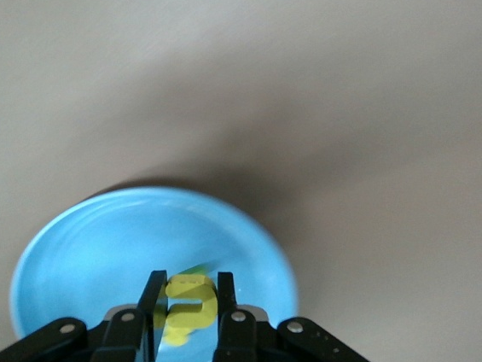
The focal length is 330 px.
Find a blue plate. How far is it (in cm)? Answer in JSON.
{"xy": [88, 264], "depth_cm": 24.0}
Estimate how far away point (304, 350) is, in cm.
9.7
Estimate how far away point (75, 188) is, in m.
0.227
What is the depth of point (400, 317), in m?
0.273
